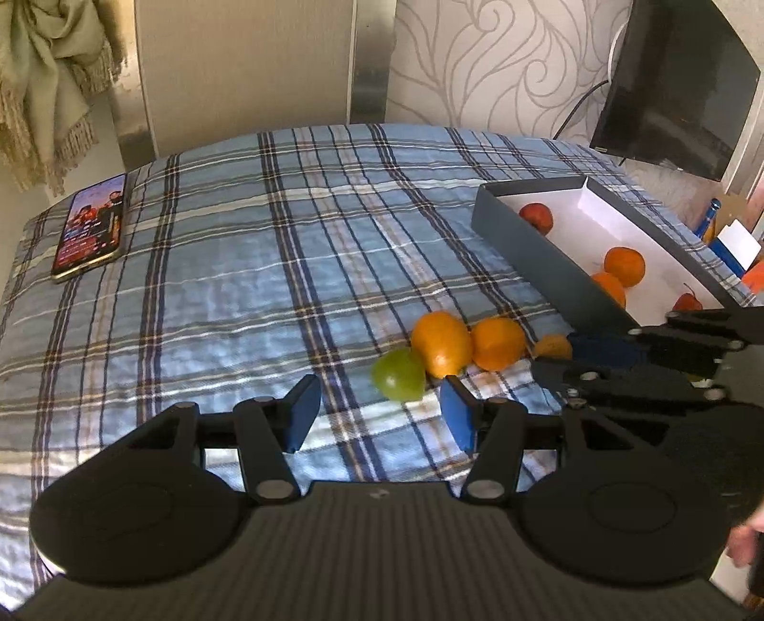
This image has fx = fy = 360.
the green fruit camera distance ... 0.175 m
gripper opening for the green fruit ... 0.027 m
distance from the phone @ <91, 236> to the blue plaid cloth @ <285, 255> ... 0.199 m
